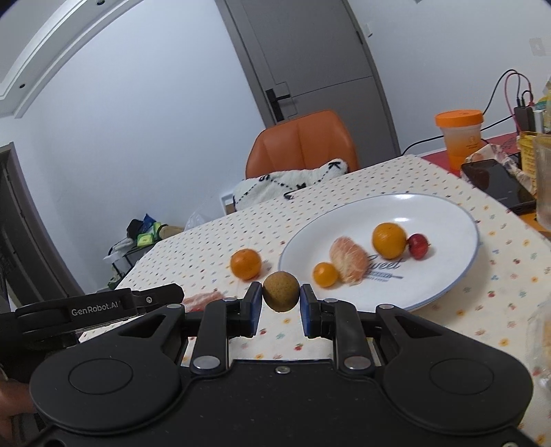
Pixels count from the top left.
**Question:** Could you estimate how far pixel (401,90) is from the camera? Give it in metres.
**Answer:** 1.287m.

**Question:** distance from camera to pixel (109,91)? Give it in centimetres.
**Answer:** 148.0cm.

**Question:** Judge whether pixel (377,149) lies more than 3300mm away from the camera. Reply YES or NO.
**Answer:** NO.

